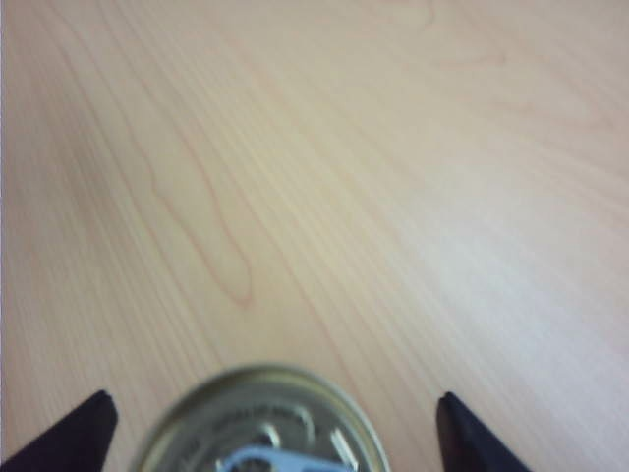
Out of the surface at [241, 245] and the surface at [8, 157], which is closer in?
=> surface at [241, 245]
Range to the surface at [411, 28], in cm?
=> 29.9
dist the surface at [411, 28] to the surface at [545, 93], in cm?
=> 9.9
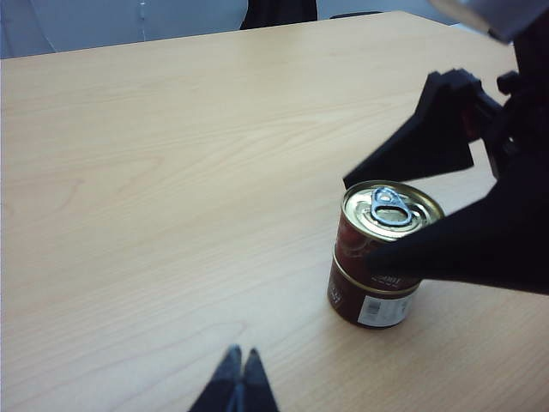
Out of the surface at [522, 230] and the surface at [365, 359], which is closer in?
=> surface at [522, 230]
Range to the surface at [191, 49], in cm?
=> 66.2
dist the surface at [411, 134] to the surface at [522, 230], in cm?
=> 10.1
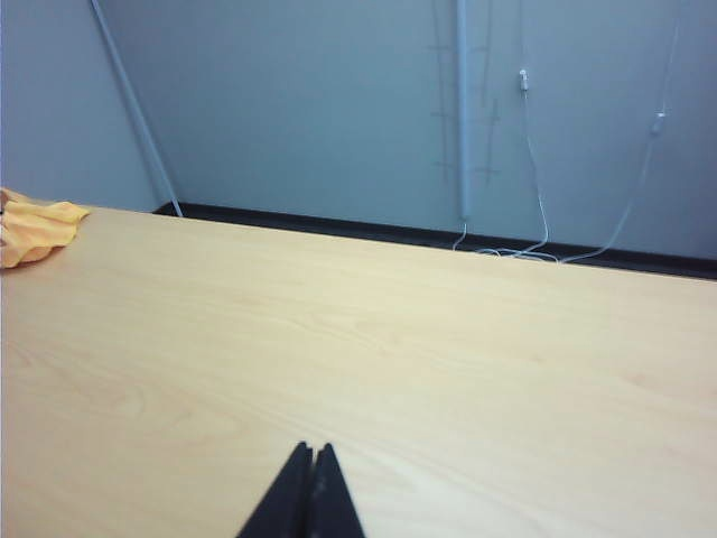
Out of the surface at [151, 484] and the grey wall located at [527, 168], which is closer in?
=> surface at [151, 484]
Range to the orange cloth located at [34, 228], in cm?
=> 92.4
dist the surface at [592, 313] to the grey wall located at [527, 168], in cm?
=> 160.9
